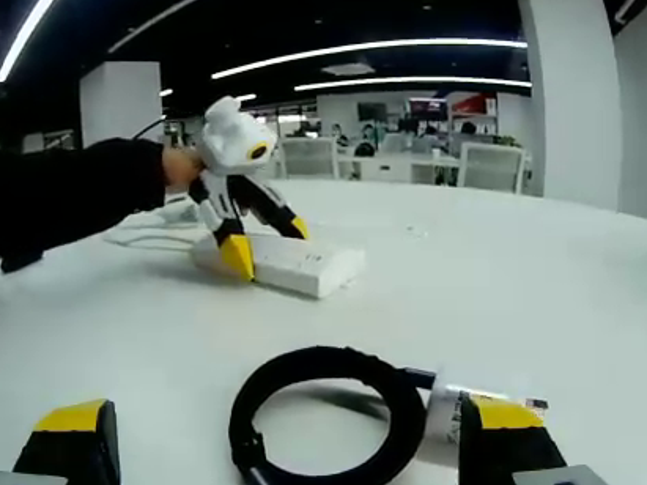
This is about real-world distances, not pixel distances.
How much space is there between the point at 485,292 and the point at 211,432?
280 millimetres

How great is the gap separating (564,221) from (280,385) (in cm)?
71.3

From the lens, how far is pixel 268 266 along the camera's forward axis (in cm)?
33.5

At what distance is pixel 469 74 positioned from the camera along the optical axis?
4791 millimetres

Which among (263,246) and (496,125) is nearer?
(263,246)

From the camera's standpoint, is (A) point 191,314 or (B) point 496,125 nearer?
(A) point 191,314

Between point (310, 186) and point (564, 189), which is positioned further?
point (564, 189)

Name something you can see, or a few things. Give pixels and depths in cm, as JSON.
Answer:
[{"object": "white charger", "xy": [436, 408], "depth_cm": 13.8}, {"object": "power strip", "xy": [307, 265], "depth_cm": 32.1}]

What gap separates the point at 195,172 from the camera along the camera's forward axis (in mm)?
367

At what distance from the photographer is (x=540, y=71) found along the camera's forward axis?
2368mm

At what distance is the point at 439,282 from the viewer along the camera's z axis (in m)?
0.34

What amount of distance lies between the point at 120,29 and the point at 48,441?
512.4cm

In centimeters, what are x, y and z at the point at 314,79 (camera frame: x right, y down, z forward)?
(-11.0, -291.9, 544.9)

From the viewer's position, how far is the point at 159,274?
1.239ft

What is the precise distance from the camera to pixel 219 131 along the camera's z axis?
1.134 ft

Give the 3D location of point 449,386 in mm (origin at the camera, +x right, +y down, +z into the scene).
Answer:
(60, 65, 136)

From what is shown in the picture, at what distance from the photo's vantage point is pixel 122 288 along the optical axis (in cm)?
33.4

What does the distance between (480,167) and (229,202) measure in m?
2.13
